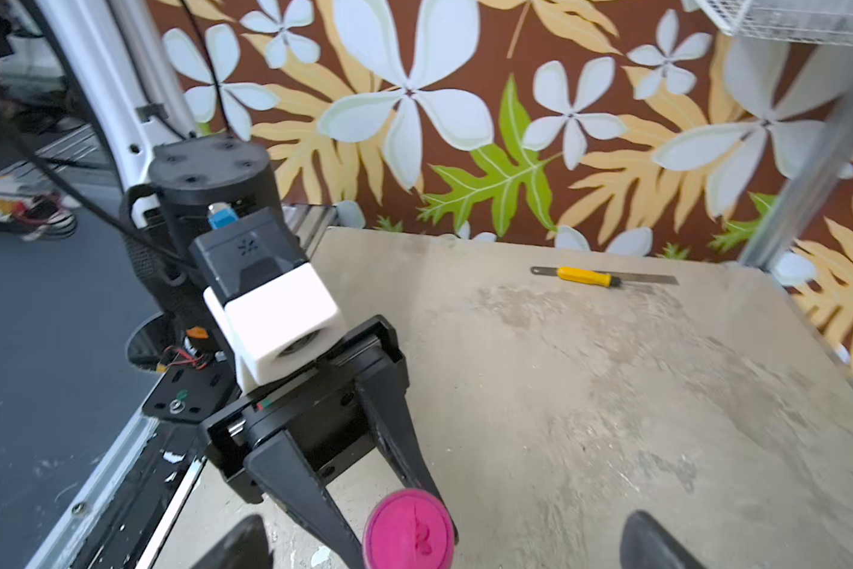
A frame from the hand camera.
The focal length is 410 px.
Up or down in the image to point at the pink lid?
down
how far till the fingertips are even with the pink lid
31 millimeters
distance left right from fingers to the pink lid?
left by 14 millimeters
